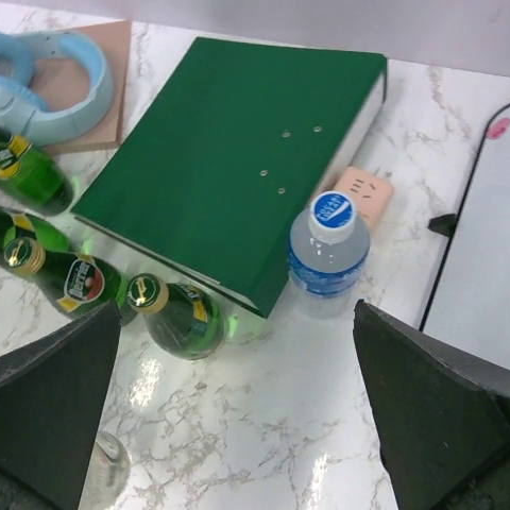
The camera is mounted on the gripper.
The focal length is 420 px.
### From this camera angle, which side of the green-capped bottle at (21, 170) should you search to find the bottle cap at (333, 215): right or left?
Right.

### If this photo were rotated 180 degrees, would the green-capped bottle at (21, 170) end up left of centre?
No.

### Were both items moved onto the same ray from the camera without changing their distances, which would be the occluder, the bottle cap at (333, 215) or the green-capped bottle at (21, 170)?
The bottle cap.

